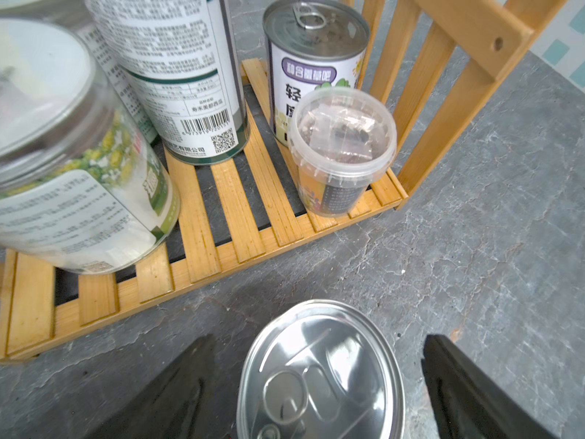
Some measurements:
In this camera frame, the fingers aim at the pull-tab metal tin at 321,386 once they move down.
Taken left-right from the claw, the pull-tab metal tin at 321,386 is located 0.2 centimeters right.
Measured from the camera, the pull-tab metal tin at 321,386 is 11.2 centimeters away.
